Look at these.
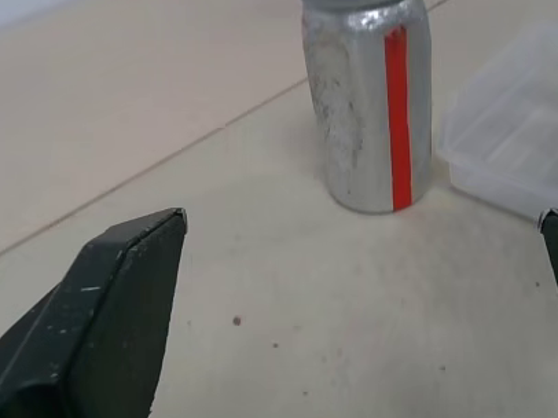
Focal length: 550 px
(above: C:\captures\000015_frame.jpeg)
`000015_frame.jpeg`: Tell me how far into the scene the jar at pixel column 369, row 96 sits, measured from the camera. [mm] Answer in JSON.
{"answer_mm": 209}
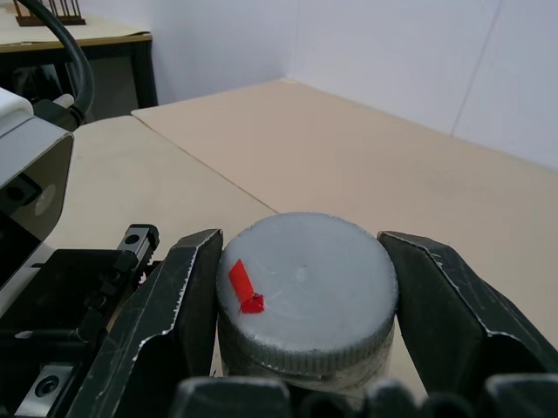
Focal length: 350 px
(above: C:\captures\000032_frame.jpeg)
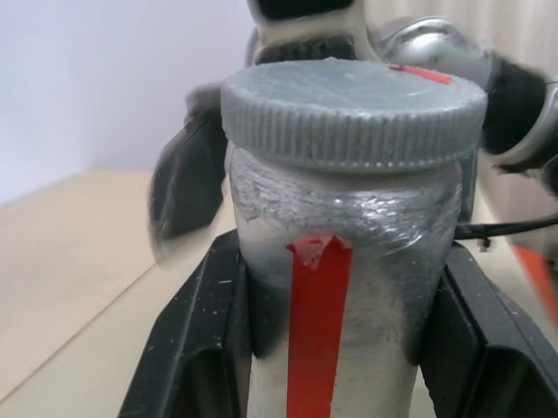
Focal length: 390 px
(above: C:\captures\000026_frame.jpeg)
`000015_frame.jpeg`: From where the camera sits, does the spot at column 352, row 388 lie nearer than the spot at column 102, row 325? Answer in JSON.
{"answer": false}
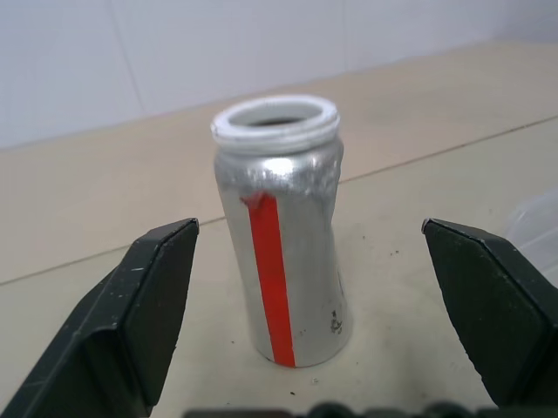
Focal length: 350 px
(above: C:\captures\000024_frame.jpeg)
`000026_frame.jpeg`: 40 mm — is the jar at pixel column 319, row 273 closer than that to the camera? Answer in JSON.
{"answer": false}
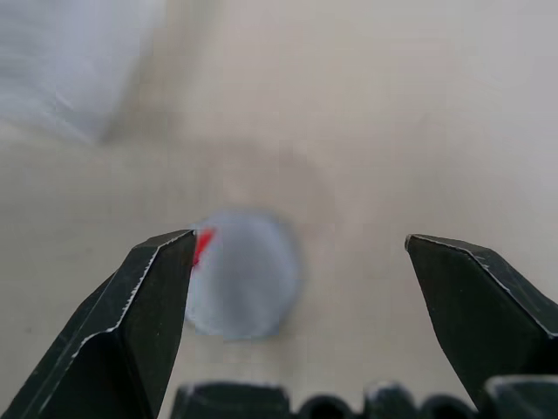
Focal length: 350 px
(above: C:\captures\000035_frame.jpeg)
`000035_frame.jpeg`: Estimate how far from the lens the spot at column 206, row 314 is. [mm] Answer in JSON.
{"answer_mm": 124}
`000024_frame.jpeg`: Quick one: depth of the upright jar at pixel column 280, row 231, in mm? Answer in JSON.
{"answer_mm": 116}
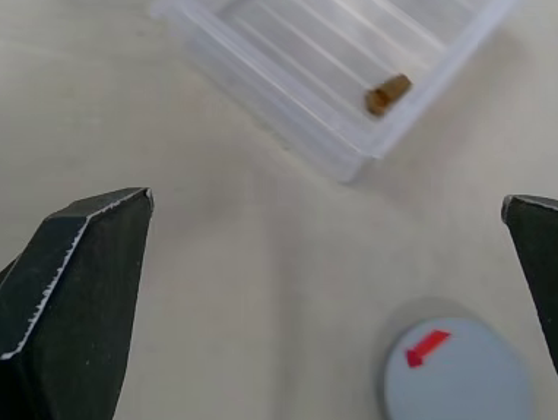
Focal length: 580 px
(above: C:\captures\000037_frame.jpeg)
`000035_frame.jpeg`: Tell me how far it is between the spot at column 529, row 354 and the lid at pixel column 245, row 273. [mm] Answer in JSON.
{"answer_mm": 89}
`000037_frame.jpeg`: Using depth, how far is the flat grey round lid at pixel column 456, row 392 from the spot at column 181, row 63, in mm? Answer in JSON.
{"answer_mm": 158}
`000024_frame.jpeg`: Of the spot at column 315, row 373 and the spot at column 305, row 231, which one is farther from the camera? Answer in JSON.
{"answer": "spot at column 315, row 373"}
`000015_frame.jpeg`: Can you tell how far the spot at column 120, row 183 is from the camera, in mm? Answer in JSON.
{"answer_mm": 296}
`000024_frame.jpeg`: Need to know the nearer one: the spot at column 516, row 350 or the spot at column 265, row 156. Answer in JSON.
{"answer": "spot at column 516, row 350"}
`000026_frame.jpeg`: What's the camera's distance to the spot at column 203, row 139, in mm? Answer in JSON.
{"answer_mm": 123}
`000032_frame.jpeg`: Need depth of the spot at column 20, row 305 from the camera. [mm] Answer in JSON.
{"answer_mm": 111}
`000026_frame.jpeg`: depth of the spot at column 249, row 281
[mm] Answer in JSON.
{"answer_mm": 75}
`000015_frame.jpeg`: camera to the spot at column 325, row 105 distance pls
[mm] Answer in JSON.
{"answer_mm": 225}
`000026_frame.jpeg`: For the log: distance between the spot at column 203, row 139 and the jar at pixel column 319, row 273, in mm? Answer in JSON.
{"answer_mm": 75}
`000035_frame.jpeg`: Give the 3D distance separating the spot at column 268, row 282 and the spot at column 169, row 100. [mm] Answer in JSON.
{"answer_mm": 87}
